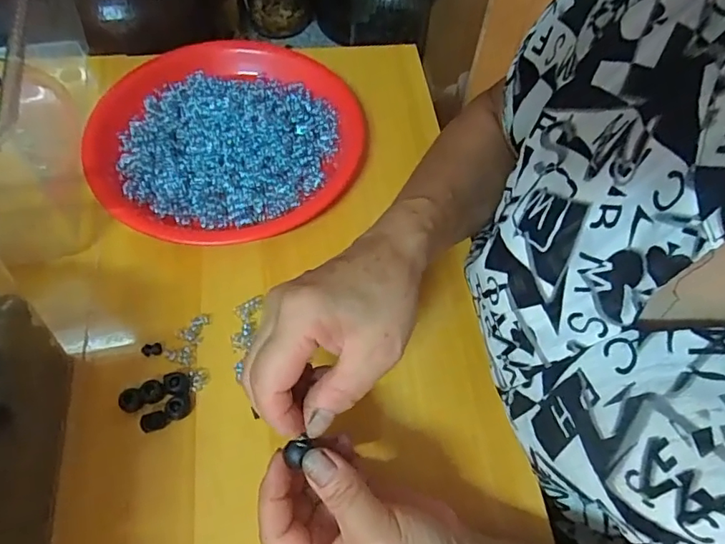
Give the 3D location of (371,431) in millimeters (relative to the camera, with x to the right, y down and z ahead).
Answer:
(6, 107, 341)

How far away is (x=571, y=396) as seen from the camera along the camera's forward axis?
0.253 metres

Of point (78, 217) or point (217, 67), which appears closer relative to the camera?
point (78, 217)

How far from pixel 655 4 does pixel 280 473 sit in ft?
0.890

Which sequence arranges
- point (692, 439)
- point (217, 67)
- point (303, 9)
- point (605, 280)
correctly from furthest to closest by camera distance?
point (303, 9) > point (217, 67) > point (605, 280) > point (692, 439)

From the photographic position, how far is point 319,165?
1.448ft

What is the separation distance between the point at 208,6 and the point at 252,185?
0.914 meters

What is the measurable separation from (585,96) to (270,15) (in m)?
1.202

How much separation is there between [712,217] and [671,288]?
3.5cm

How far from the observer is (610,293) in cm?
24.3

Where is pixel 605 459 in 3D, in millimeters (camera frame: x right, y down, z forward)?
(112, 87, 235)

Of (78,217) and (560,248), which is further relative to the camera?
(78,217)

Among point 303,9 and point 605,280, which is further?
point 303,9

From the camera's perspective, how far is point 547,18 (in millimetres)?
309

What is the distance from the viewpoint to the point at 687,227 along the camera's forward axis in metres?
0.213

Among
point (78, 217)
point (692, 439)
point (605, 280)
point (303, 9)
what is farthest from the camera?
point (303, 9)

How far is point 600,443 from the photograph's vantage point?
0.781 ft

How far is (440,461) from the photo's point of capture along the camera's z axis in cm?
33.5

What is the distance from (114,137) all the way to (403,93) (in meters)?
0.309

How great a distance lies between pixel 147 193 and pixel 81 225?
0.188 ft

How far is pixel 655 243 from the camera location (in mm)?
222

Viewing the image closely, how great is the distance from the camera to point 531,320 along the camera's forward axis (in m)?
0.265

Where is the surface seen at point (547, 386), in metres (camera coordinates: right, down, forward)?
(0.098, 0.060, 0.268)
